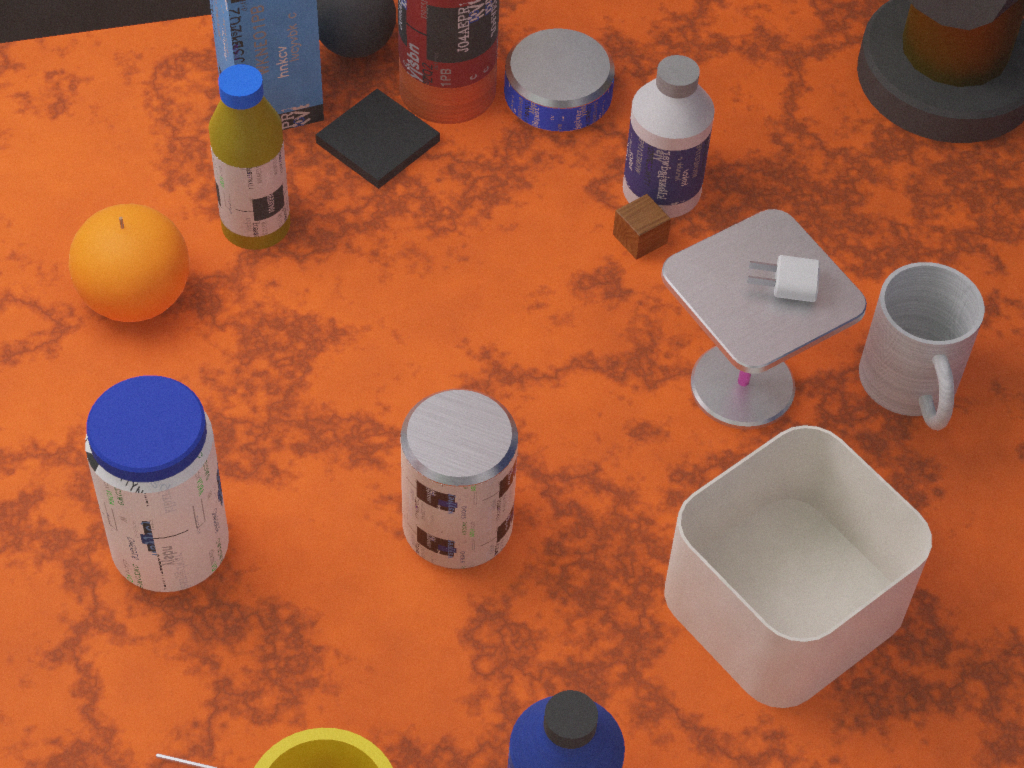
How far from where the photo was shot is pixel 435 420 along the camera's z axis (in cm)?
127.8

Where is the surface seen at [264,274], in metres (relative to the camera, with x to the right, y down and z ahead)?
(-0.181, -0.080, 1.482)

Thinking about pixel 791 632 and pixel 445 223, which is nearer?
pixel 791 632

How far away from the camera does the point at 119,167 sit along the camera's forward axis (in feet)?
5.043

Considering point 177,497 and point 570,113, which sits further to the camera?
point 570,113

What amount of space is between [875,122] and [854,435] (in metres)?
0.300

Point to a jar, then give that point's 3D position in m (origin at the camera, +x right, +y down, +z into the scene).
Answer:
[157, 482], at (-0.214, 0.059, 1.222)

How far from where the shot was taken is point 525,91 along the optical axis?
155.0cm

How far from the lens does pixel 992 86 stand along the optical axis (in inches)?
61.72

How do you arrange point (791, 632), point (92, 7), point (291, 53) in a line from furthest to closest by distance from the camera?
point (92, 7)
point (291, 53)
point (791, 632)

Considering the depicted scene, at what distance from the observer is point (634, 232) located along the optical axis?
148.1cm

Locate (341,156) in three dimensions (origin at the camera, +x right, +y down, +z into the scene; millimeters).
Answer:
(-130, -173, 1542)

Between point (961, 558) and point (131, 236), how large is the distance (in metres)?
0.606

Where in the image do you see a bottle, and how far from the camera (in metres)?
[249,162], 1.417 metres

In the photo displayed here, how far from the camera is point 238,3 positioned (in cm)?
144.4

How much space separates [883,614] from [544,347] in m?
0.324

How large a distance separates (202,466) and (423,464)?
0.136 metres

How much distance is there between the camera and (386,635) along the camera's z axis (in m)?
1.313

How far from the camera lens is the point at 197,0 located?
1.775m
